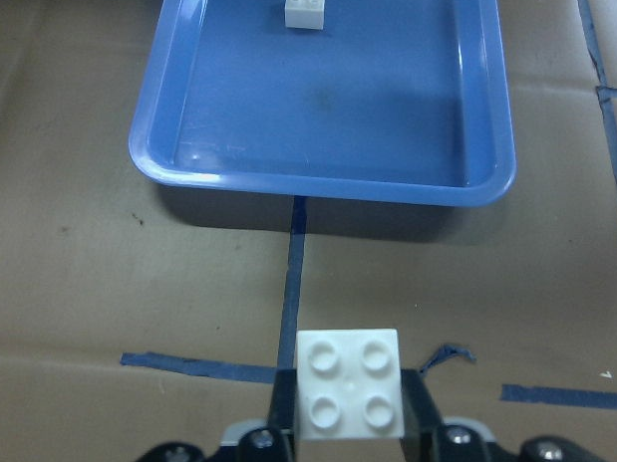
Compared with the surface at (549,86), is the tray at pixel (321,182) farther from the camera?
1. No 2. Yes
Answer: 1
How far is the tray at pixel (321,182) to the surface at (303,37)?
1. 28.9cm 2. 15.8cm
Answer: 2
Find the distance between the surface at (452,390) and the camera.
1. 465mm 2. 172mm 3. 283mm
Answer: 3
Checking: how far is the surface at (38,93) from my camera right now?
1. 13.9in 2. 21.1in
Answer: 1
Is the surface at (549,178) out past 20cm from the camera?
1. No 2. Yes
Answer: 2
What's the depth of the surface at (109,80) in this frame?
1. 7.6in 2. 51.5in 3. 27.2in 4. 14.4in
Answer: 4
